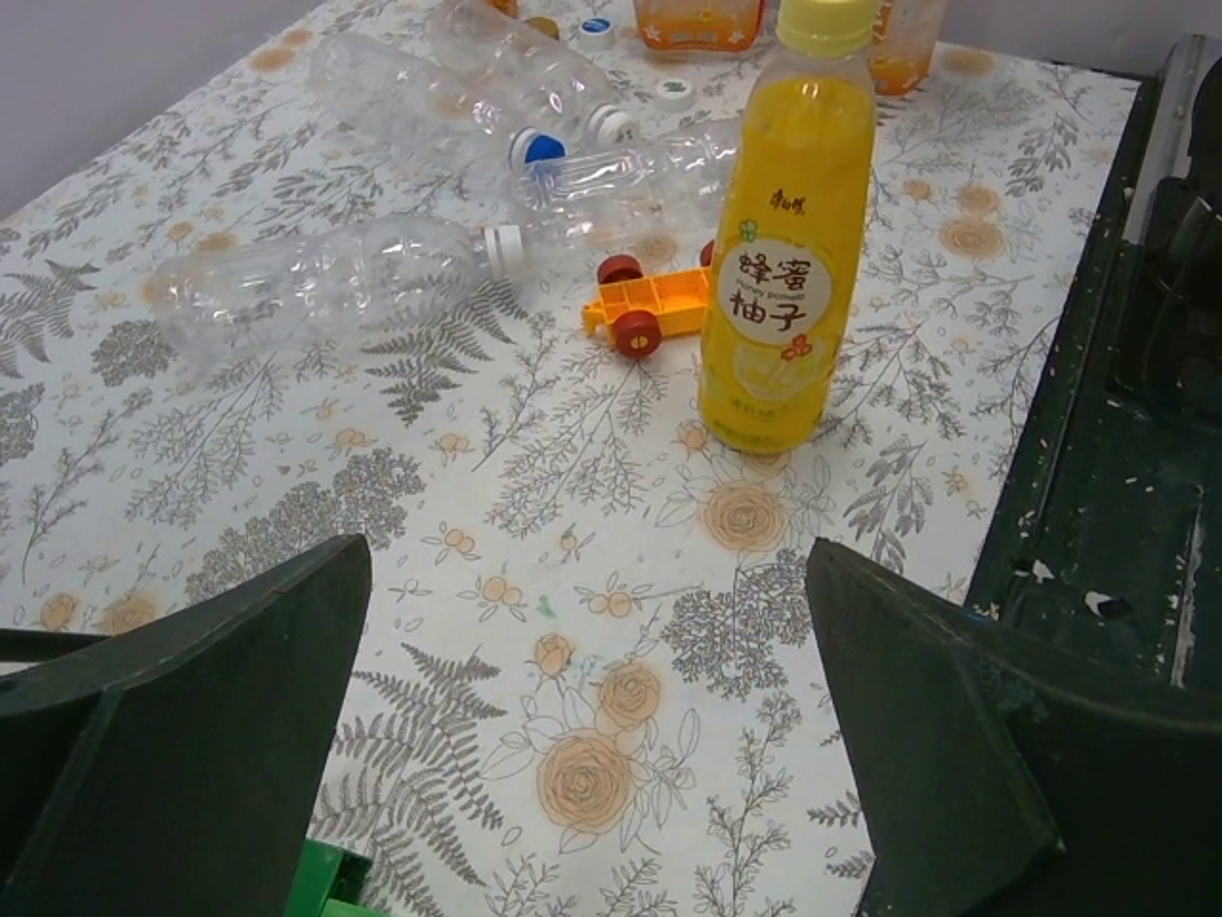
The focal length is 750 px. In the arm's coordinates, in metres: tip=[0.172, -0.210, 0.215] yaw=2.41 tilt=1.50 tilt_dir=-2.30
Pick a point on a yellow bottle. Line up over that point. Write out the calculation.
Yellow bottle: at (791, 230)
Spot straight below the gripper: (620, 788)
Gap right in the picture ≈ 0.072 m
Gap up in the picture ≈ 0.164 m
Picture right, in the arm's axes = (cos(yaw), sin(yaw)) = (cos(2.41), sin(2.41)) = (-0.744, 0.668)
Picture up, in the arm's axes = (-sin(yaw), cos(yaw)) = (-0.668, -0.744)
Move = gap right * picture right + gap up * picture up = 0.072 * (-0.744, 0.668) + 0.164 * (-0.668, -0.744) = (-0.163, -0.074) m
Goal = tip + move = (0.172, -0.210) + (-0.163, -0.074) = (0.009, -0.284) m
Distance to move = sqrt((-0.163)^2 + (-0.074)^2) = 0.179 m
Lined up already (within 0.02 m)? 0.179 >= 0.02, so no
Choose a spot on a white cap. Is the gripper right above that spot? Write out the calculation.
White cap: at (506, 253)
Spot straight below the gripper: (620, 788)
Gap right in the picture ≈ -0.060 m
Gap up in the picture ≈ 0.284 m
Picture right, in the arm's axes = (cos(yaw), sin(yaw)) = (cos(2.41), sin(2.41)) = (-0.744, 0.668)
Picture up, in the arm's axes = (-sin(yaw), cos(yaw)) = (-0.668, -0.744)
Move = gap right * picture right + gap up * picture up = -0.060 * (-0.744, 0.668) + 0.284 * (-0.668, -0.744) = (-0.145, -0.251) m
Goal = tip + move = (0.172, -0.210) + (-0.145, -0.251) = (0.027, -0.461) m
Distance to move = sqrt((-0.145)^2 + (-0.251)^2) = 0.290 m
Lined up (within 0.02 m)? 0.290 >= 0.02, so no
